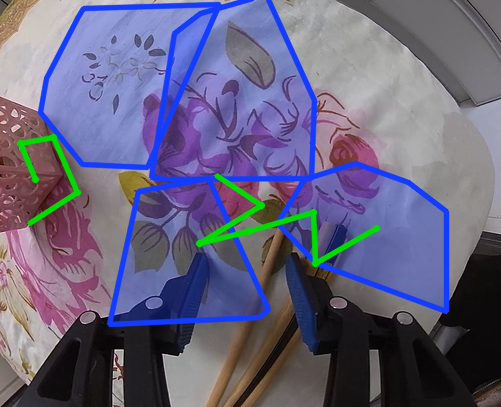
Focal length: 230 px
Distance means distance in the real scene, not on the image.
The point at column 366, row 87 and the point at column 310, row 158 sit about 6.4 centimeters from each other.
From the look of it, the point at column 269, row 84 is 11.8 centimeters from the camera.
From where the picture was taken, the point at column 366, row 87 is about 11.8 centimeters away.
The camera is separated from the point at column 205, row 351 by 12.4 centimeters.
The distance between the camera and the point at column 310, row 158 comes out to 12.1 centimeters.
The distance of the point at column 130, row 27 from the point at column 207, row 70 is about 8.2 centimeters.
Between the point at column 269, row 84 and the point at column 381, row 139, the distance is 7.5 centimeters.
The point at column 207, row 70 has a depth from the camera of 11.6 centimeters.
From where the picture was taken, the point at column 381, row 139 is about 12.0 centimeters away.
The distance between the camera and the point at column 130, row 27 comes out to 11.3 centimeters.
